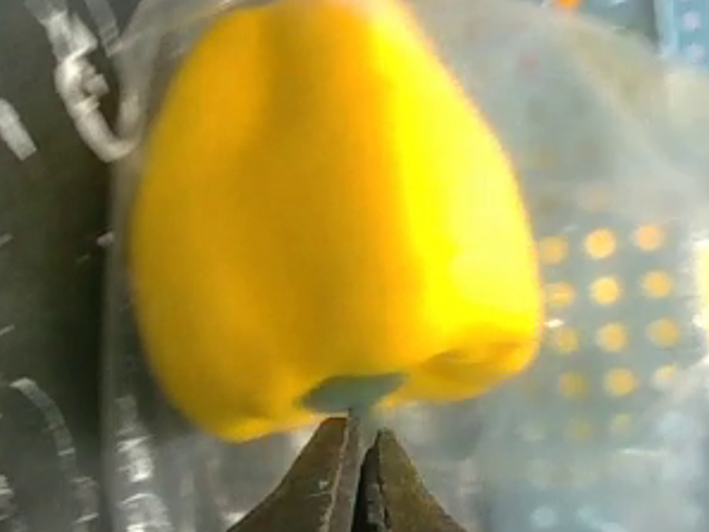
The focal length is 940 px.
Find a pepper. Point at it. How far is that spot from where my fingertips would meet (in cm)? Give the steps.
Where the fingertips would meet: at (358, 447), depth: about 14.9 cm
Pepper: at (330, 249), depth: about 14.9 cm
Ahead = object depth - fingertip depth = 14.9 - 14.9 = 0.0 cm
Right of the fingertips: about -0.4 cm
Down from the fingertips: about -3.1 cm
Distance = sqrt(ahead^2 + right^2 + down^2) = sqrt(0.0^2 + (-0.4)^2 + (-3.1)^2) = 3.1 cm
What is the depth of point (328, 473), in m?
0.12
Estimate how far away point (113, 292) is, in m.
0.17
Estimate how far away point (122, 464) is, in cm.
16.9
